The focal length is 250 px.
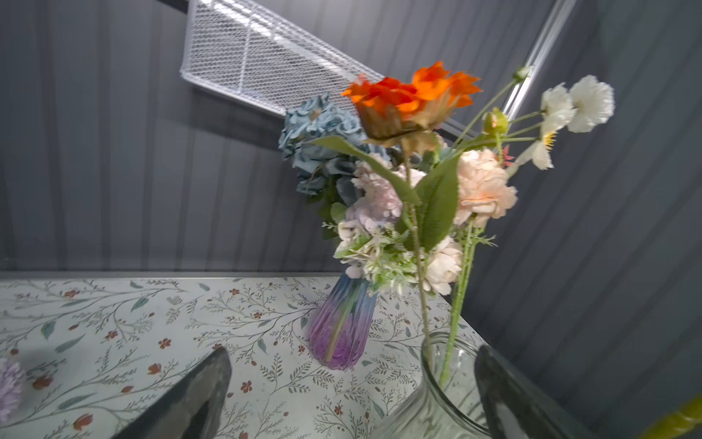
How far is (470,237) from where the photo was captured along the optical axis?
27.7 cm

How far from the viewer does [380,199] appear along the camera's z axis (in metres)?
0.246

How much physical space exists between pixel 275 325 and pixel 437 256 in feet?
1.169

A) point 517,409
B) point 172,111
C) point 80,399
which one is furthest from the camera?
point 172,111

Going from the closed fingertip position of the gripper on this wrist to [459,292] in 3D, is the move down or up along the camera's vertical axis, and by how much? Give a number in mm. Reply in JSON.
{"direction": "down", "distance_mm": 24}

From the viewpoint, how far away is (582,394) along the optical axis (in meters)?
0.542

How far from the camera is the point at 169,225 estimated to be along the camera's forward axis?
0.485m

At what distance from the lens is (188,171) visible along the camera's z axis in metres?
0.458

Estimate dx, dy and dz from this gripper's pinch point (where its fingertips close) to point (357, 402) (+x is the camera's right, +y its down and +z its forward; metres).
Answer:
(0.011, 0.230, 0.308)

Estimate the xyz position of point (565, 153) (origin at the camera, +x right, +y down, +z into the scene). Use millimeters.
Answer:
(532, -153, 611)

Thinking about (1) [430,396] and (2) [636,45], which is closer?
(1) [430,396]

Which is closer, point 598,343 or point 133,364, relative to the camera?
point 133,364

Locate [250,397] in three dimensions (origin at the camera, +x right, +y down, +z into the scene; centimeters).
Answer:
(-14.6, 24.0, 35.5)

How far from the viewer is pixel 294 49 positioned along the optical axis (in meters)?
0.412

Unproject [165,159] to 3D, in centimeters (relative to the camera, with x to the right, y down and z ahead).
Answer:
(-32.9, -9.9, 43.5)

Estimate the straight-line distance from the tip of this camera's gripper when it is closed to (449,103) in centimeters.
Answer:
14.8

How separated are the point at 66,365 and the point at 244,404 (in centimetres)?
22.6

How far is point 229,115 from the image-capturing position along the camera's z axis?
17.65 inches

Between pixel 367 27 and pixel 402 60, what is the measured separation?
101 mm

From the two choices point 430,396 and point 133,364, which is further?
point 133,364

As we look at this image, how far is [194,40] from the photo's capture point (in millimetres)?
301

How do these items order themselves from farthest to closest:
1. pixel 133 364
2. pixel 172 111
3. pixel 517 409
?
pixel 172 111 > pixel 133 364 > pixel 517 409

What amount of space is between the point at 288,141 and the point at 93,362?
0.376 meters

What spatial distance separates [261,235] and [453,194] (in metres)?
0.483

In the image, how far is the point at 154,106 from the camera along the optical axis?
397 mm

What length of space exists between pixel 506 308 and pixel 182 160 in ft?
2.796

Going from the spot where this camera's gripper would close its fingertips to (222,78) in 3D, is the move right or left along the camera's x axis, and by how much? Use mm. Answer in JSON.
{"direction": "left", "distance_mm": 168}
